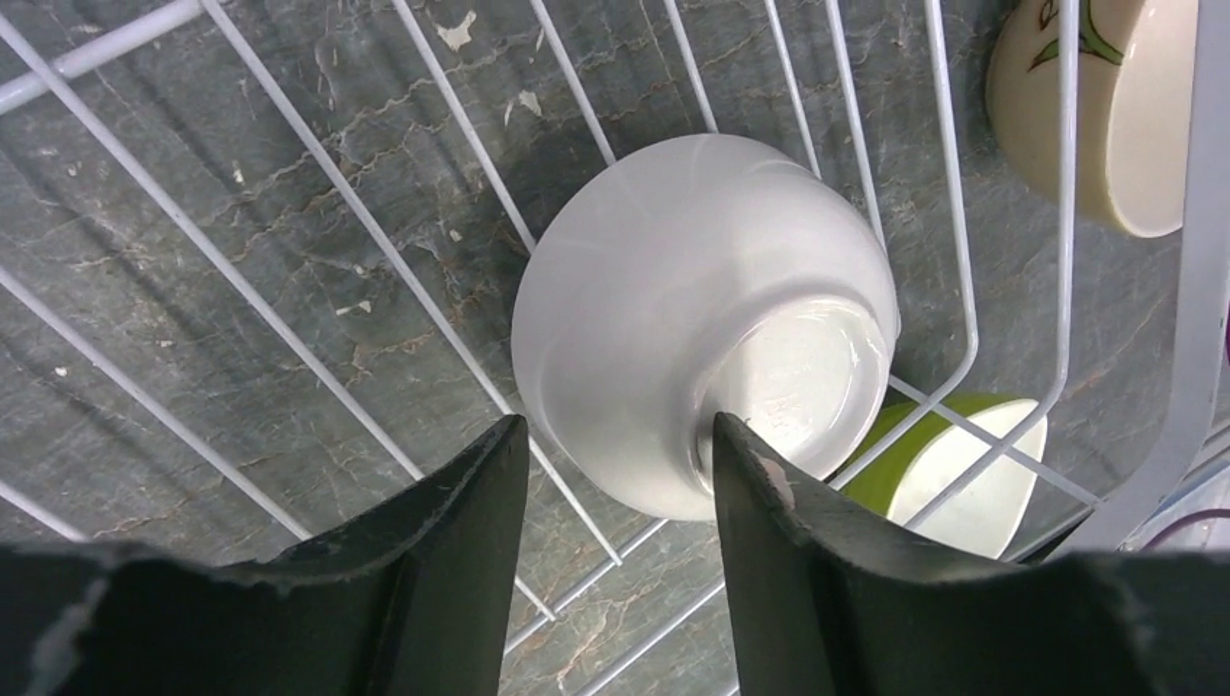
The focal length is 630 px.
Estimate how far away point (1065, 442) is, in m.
0.403
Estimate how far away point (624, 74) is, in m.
0.182
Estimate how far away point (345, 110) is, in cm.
15.3
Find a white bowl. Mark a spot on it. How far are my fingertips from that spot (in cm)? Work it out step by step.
Where the fingertips would meet: at (616, 428), depth: about 14.9 cm
White bowl: at (707, 303), depth: about 13.5 cm
Forward = object depth - fingertip depth = 13.5 - 14.9 = -1.4 cm
Right of the fingertips: about 2.0 cm
Down from the fingertips: about -2.9 cm
Total distance = sqrt(forward^2 + right^2 + down^2) = sqrt((-1.4)^2 + 2.0^2 + (-2.9)^2) = 3.8 cm
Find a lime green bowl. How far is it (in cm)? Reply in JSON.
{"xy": [937, 450], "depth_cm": 24.3}
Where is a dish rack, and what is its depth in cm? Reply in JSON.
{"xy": [1100, 525], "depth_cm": 18.3}
